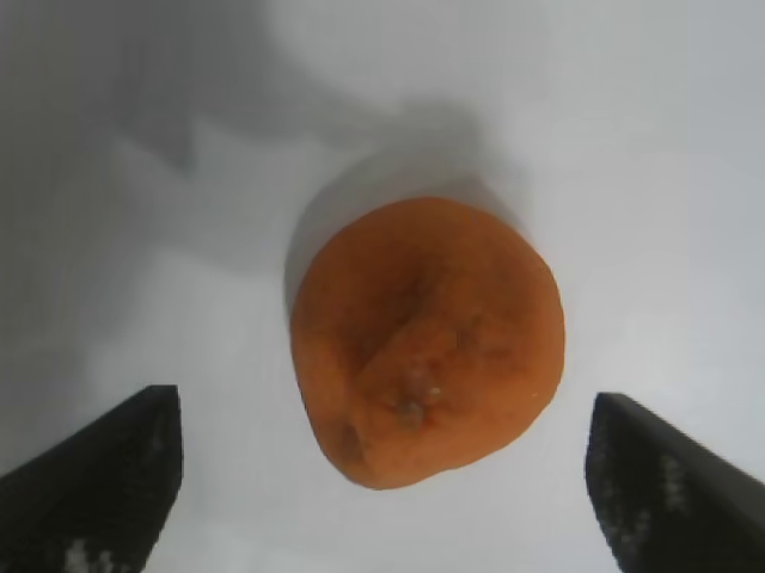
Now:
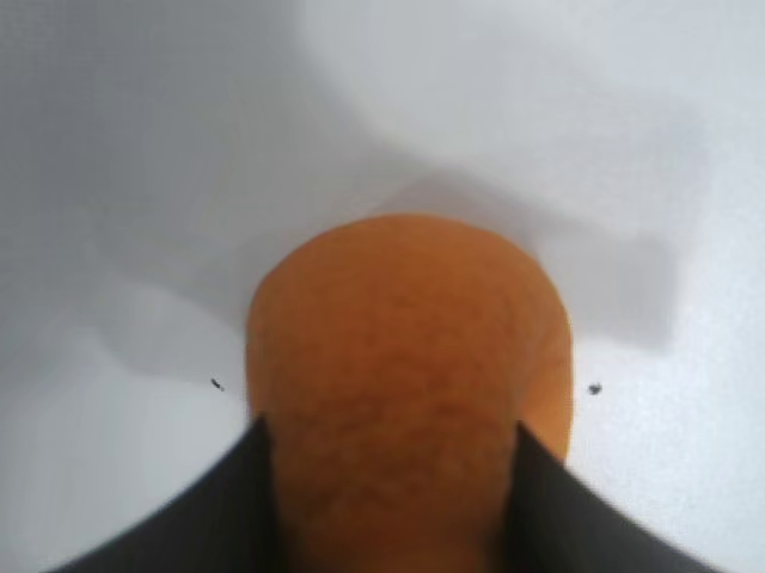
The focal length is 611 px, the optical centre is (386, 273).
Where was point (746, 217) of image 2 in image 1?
[657, 206]
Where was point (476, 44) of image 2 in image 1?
[485, 95]
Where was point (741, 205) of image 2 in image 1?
[653, 198]
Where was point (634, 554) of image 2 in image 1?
on the gripper
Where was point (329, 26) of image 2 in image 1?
[394, 83]
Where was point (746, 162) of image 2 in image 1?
[655, 171]
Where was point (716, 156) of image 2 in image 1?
[636, 167]
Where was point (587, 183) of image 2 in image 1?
[555, 183]
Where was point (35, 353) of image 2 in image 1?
[177, 298]
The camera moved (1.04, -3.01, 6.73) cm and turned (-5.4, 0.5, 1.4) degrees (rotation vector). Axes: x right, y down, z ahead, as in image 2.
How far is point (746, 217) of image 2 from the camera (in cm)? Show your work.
Match in image 1: (657, 206)
Lens distortion: small
With the camera's turn undone = (657, 206) rotated by (5.4, -0.5, -1.4) degrees = (652, 141)
Parallax in x = 652 − 746 = -94 px
Pixels from centre = 652 − 386 = 266 px
Depth = (focal length × move right − pixels from centre × move ahead) ÷ parallax = (611 × 1.04 − 266 × 6.73) ÷ (-94) = (635.44 − 1790.18) ÷ (-94) = -1154.74 ÷ (-94) = 12.3 cm
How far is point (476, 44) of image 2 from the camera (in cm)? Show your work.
Match in image 1: (485, 95)
Lens distortion: small
With the camera's turn undone = (485, 95) rotated by (5.4, -0.5, -1.4) degrees = (477, 28)
Parallax in y = 28 − 44 = -16 px
Pixels from centre = 28 − 273 = -245 px
Depth = (focal length × move down − pixels from centre × move ahead) ÷ parallax = (611 × (-3.01) − (-245) × 6.73) ÷ (-16) = (-1839.11 − (-1648.85)) ÷ (-16) = -190.26 ÷ (-16) = 11.9 cm
